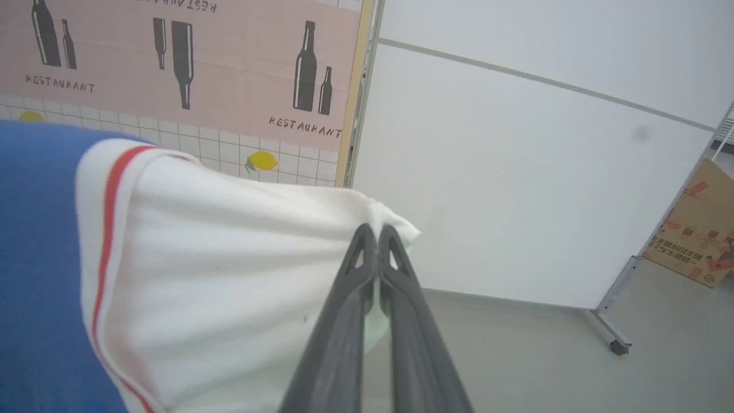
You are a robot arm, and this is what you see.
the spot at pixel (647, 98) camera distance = 0.69 metres
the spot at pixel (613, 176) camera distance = 0.79 metres
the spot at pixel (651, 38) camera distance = 0.63 metres
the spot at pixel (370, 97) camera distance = 0.70 metres
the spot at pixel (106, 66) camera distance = 0.55 metres
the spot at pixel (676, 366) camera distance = 0.95 metres
